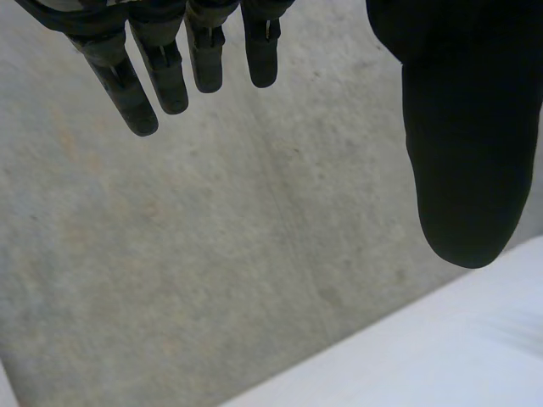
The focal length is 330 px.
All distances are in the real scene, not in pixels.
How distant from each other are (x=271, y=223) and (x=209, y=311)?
0.708 feet

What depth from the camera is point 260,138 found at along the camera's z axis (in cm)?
70.7

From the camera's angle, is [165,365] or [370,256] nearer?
[165,365]

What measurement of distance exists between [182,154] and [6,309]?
16.17 inches

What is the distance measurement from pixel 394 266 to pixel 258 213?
345 millimetres

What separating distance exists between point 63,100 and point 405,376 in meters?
0.778

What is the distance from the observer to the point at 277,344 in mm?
690

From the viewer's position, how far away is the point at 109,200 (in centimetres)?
62.6

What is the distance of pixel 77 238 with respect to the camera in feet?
1.998

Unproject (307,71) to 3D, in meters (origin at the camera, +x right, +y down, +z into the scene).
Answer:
(0.079, -0.302, 0.743)

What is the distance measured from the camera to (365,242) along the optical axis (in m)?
0.754

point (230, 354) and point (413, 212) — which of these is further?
point (413, 212)

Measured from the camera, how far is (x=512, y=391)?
447 mm

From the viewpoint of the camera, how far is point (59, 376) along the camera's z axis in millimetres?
589

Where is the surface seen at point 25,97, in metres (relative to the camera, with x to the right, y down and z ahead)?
(-0.449, -0.199, 0.599)

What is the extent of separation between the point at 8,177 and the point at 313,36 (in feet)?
2.214

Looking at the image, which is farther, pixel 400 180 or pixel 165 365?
pixel 400 180

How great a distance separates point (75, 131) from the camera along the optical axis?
2.026 ft

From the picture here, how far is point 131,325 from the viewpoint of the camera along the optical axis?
62.3 centimetres

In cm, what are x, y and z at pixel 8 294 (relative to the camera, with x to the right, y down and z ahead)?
(-46.2, 15.4, 57.7)

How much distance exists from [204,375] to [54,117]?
1.855 feet
